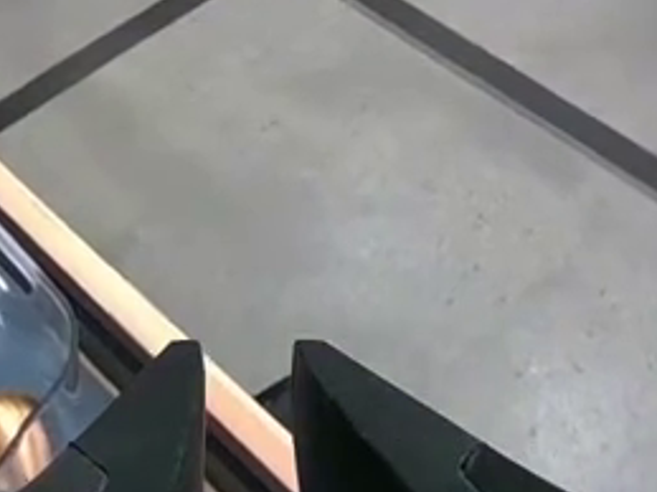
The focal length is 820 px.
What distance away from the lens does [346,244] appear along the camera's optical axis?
56.47 inches

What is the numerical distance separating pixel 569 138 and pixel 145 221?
0.794m

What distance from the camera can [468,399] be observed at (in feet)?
4.274

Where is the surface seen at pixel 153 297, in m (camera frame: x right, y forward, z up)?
(-0.292, 1.340, -0.086)

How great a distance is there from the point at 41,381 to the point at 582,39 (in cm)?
159.7

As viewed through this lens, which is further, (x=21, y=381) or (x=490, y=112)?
(x=490, y=112)

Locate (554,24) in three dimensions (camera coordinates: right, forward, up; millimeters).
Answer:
(449, 1782, 454)

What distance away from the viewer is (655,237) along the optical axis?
1503 mm

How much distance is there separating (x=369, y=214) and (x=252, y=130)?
278mm

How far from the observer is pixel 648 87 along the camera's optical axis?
1.698 metres

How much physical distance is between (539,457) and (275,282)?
47.5 centimetres

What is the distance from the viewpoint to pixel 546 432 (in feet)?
4.217

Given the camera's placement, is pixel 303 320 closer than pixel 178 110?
Yes

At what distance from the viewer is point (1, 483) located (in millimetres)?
343

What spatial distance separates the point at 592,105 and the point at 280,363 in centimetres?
80.9

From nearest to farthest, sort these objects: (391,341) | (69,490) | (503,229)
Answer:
(69,490) → (391,341) → (503,229)

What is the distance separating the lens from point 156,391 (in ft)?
0.278

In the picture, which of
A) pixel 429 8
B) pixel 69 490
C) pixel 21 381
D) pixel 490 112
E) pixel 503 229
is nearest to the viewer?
pixel 69 490

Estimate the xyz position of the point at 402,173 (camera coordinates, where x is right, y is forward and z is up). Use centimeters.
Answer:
(12.4, 152.9, 13.0)

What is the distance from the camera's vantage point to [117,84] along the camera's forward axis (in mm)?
1596

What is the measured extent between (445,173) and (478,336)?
324mm

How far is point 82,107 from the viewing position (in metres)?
1.556

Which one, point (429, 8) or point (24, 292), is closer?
point (24, 292)
